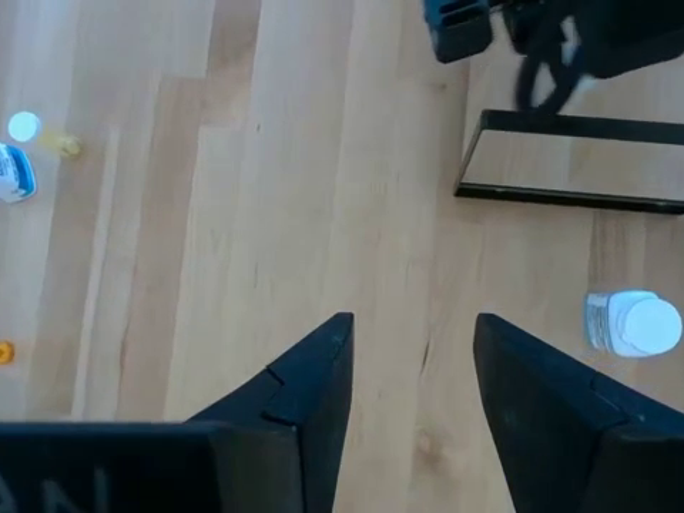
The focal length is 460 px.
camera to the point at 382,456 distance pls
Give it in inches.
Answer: 16.0 inches
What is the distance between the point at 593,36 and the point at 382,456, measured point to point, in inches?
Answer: 13.9 inches
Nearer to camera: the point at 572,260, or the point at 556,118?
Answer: the point at 556,118
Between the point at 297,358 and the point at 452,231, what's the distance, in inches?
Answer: 14.0 inches
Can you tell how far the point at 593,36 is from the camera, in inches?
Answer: 8.4 inches
